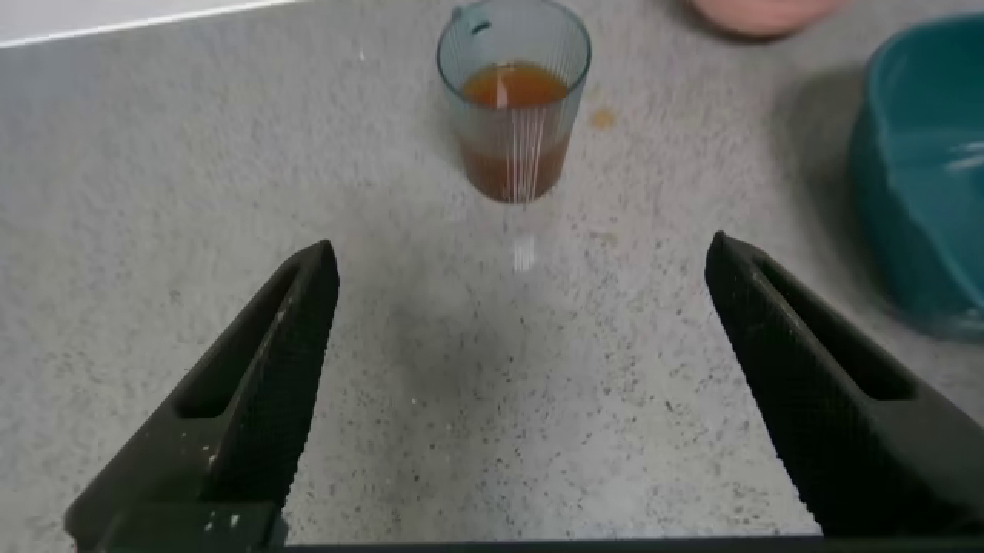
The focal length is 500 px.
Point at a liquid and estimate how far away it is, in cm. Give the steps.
Position in the image: (514, 163)
Edge pixels: (515, 63), (515, 201)
Size in pixels = 201 − 63 = 138 px
True size ≈ 8.9 cm
Distance = focal length × true size / size in pixels = 500 × 8.9 / 138 = 32.2 cm
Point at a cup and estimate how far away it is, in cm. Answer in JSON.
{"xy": [514, 46], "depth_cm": 31.3}
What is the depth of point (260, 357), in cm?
8.3
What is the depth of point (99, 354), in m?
0.331
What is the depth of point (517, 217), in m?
0.351
